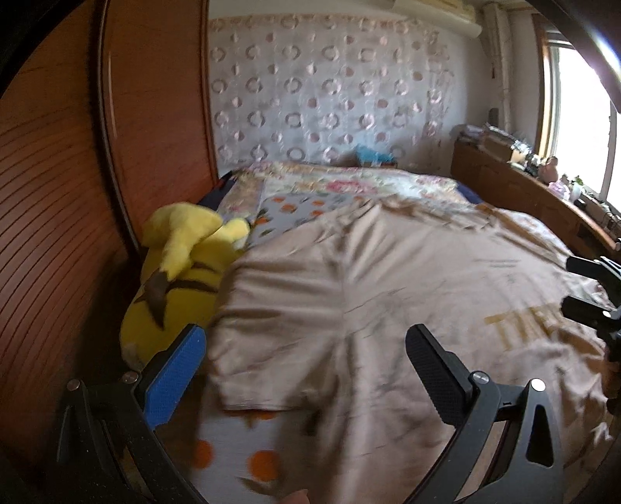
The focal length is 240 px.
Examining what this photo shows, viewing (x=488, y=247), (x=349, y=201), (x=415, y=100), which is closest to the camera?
(x=488, y=247)

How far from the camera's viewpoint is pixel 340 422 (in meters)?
0.116

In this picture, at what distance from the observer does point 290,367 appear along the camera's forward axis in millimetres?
150

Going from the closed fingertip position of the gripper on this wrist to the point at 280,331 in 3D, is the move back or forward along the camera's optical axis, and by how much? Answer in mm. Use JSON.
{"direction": "forward", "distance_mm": 43}

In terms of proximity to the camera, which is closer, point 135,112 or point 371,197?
point 371,197

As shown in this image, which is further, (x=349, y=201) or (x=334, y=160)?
(x=334, y=160)

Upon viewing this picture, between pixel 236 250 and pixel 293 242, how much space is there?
0.303 metres

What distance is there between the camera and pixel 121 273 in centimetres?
50.2

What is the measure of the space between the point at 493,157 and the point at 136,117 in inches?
82.15

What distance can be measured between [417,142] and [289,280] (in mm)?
2091

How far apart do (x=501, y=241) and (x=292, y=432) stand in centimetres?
37.9

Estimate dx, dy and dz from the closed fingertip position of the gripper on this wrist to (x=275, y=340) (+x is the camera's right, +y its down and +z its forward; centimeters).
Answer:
(-2.1, 2.2, 3.7)

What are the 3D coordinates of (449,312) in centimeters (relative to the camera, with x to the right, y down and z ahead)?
(12.9, 4.5, 18.3)

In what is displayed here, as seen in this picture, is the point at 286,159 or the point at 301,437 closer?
the point at 301,437

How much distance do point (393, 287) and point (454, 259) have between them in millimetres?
103

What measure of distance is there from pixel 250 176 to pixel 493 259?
1089 mm

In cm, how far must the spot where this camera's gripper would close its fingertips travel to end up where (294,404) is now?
5.3

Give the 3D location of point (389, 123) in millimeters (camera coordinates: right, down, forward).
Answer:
(710, -1148, 1674)

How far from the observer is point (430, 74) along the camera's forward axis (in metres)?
1.330

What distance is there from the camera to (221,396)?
0.120 metres

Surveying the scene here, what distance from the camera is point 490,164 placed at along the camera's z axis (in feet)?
4.283

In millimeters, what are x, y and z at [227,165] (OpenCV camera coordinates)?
(-668, -833, 1897)

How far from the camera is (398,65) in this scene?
1334mm

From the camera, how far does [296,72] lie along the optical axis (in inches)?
56.36

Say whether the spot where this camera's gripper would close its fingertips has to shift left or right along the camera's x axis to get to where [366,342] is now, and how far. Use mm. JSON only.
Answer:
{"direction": "right", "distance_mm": 45}

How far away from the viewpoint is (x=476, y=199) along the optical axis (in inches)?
42.65

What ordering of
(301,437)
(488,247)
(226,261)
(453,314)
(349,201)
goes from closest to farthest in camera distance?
(301,437)
(453,314)
(488,247)
(349,201)
(226,261)
